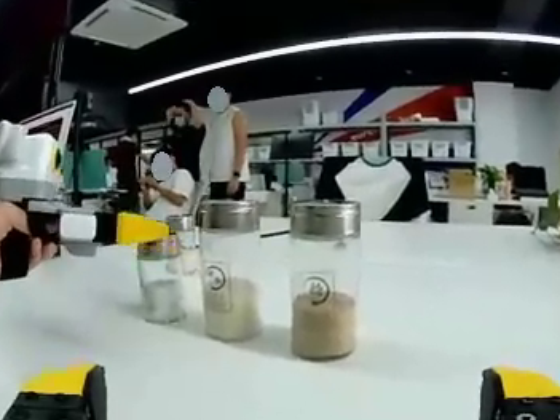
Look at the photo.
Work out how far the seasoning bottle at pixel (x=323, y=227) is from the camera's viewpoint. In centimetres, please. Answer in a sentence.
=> The distance from the camera to the seasoning bottle at pixel (x=323, y=227) is 24 centimetres.
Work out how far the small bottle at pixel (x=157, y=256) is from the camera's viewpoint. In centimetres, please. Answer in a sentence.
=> The distance from the camera to the small bottle at pixel (x=157, y=256) is 31 centimetres.
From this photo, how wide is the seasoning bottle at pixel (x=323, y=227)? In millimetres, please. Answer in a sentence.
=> For the seasoning bottle at pixel (x=323, y=227), the width is 50 millimetres.
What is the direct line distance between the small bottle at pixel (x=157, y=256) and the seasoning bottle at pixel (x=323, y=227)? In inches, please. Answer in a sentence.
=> Between the small bottle at pixel (x=157, y=256) and the seasoning bottle at pixel (x=323, y=227), the distance is 7 inches.
